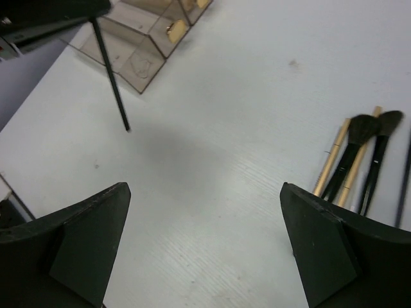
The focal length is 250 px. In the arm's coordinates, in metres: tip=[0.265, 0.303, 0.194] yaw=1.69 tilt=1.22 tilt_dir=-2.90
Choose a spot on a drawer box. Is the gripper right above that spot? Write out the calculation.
Drawer box: pixel (147, 45)
Spot straight below the gripper: (252, 219)
Offset right in the picture ≈ -0.141 m
Offset up in the picture ≈ 0.270 m
Picture right, in the arm's axes = (cos(yaw), sin(yaw)) = (cos(1.69), sin(1.69)) = (-0.119, 0.993)
Picture up, in the arm's axes = (-sin(yaw), cos(yaw)) = (-0.993, -0.119)
Move = offset right · picture right + offset up · picture up = -0.141 · (-0.119, 0.993) + 0.270 · (-0.993, -0.119) = (-0.251, -0.172) m
Target = tip + move = (0.265, 0.303) + (-0.251, -0.172) = (0.014, 0.131) m
Distance to move = √((-0.251)² + (-0.172)²) = 0.304 m
Lined up (within 0.02 m)? 0.304 ≥ 0.02, so no
